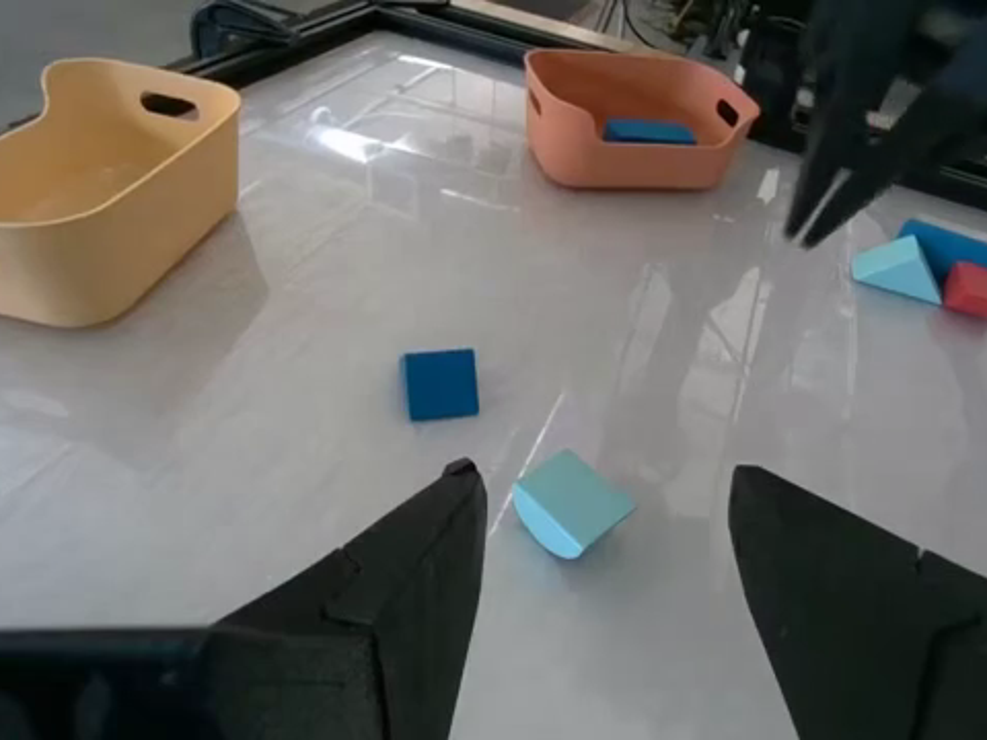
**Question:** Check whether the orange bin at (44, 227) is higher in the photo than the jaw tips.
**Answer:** Yes

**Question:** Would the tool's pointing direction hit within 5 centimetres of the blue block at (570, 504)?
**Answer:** No

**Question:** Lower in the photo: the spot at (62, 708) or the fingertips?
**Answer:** The spot at (62, 708)

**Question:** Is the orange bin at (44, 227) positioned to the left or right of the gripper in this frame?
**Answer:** Left

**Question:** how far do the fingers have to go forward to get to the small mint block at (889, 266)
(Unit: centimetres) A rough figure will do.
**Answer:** 33 centimetres

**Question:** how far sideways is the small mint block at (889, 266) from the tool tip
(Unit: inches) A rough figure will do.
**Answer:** Right: 8 inches

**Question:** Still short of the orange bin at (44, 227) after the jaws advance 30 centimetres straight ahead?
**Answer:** No

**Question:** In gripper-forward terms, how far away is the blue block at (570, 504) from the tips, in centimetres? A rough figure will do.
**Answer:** 11 centimetres

